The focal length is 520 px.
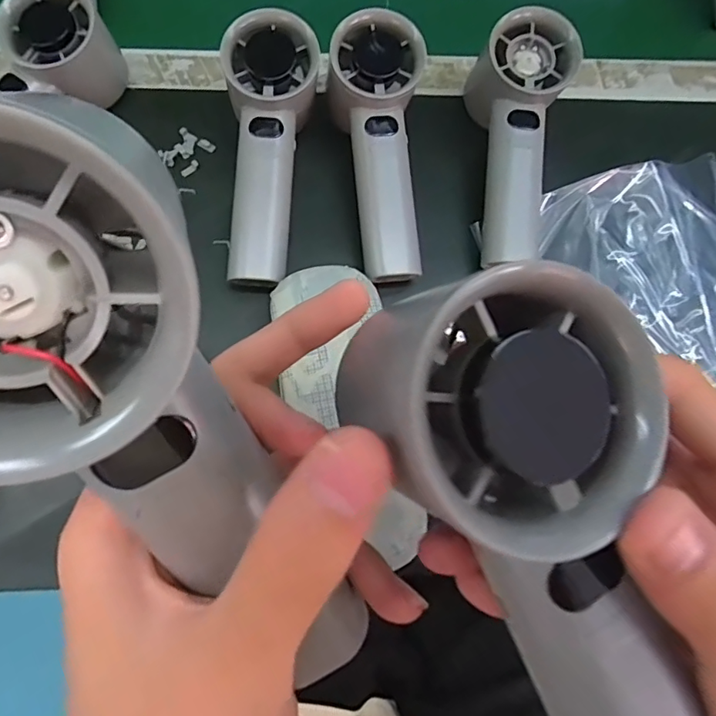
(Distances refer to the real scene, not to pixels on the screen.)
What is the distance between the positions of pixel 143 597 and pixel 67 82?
299mm

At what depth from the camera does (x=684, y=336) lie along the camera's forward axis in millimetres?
329

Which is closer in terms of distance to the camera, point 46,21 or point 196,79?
point 46,21

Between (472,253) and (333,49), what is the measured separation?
0.492ft

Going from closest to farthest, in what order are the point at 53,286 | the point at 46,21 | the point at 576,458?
1. the point at 53,286
2. the point at 576,458
3. the point at 46,21

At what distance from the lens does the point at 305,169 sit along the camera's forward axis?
347 millimetres

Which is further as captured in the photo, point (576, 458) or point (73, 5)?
point (73, 5)

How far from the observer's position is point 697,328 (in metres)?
0.331

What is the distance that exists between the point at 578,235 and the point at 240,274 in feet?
0.695

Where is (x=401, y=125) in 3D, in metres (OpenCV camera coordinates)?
(0.026, -0.145, 0.307)

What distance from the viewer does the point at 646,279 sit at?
337mm

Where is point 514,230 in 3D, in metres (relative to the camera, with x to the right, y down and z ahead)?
(0.094, -0.079, 0.314)

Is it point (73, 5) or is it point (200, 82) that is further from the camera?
point (200, 82)

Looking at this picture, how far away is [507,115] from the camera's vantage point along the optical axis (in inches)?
12.30

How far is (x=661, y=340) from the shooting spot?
333 millimetres

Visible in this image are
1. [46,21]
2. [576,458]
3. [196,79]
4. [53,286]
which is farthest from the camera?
[196,79]

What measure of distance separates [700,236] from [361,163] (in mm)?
226

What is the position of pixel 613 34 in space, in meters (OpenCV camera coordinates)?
(0.311, -0.398, 0.614)

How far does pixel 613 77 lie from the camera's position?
1.237ft

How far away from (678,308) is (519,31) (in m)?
0.200

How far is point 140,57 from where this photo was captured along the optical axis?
1.096ft

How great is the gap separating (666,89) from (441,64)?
0.551 feet

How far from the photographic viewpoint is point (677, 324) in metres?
0.332
